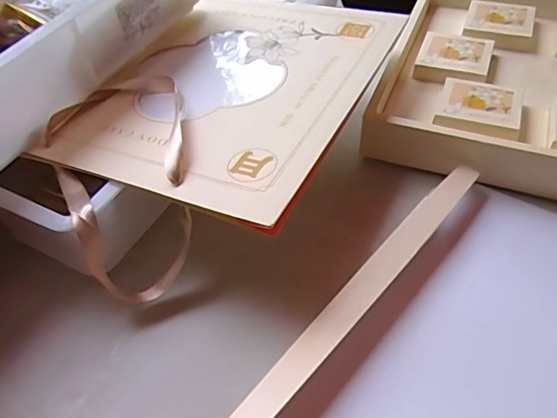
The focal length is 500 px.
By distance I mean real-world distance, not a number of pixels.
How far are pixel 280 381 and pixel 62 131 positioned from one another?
329 millimetres

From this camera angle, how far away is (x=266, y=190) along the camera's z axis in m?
0.405

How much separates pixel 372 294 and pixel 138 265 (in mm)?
228

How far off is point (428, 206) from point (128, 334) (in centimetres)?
30.8

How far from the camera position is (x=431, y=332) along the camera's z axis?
0.445m

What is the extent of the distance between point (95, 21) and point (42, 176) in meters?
0.167

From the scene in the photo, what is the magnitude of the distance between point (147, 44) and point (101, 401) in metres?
0.398

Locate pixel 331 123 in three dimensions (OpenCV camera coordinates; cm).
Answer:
(4.9, -7.9, 45.8)

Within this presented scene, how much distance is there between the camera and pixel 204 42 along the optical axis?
0.597 meters

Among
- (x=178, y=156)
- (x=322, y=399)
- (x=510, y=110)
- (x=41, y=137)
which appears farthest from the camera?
(x=510, y=110)

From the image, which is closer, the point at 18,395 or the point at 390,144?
the point at 18,395

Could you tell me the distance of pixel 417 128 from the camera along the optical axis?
54.0 cm

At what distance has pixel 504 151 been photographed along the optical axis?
528 mm

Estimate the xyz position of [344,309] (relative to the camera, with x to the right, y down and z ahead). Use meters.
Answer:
(0.055, 0.084, 0.418)

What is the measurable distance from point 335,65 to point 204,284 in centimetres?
27.0

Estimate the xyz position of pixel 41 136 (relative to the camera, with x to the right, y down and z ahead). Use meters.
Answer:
(-0.236, -0.072, 0.487)

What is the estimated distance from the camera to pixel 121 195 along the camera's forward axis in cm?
44.7

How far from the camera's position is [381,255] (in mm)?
450

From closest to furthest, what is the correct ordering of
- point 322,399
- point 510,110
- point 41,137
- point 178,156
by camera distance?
point 322,399
point 178,156
point 41,137
point 510,110

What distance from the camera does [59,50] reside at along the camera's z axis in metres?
0.468

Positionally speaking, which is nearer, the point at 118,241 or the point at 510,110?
the point at 118,241

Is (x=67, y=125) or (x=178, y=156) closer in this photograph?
(x=178, y=156)

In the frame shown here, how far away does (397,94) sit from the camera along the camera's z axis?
23.88 inches
